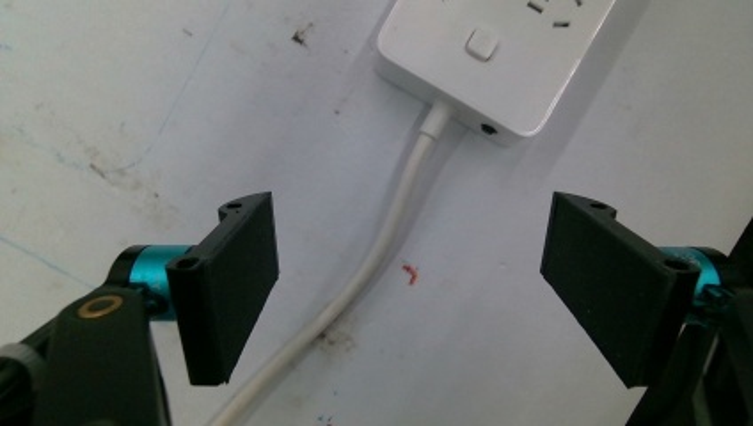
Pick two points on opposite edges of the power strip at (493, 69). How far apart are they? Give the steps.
Physical size: about 9.0 cm
Edges: (379, 69), (576, 69)
Apparent size = 576 - 379 = 197 px
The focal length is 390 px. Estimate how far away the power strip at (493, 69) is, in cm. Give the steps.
Distance from the camera = focal length * physical size / apparent size = 390 * 9.0 / 197 = 17.8 cm
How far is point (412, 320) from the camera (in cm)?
20.5
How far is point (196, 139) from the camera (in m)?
0.200
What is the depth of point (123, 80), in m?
0.198
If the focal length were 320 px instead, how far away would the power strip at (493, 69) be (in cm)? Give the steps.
Distance from the camera = focal length * physical size / apparent size = 320 * 9.0 / 197 = 14.6 cm
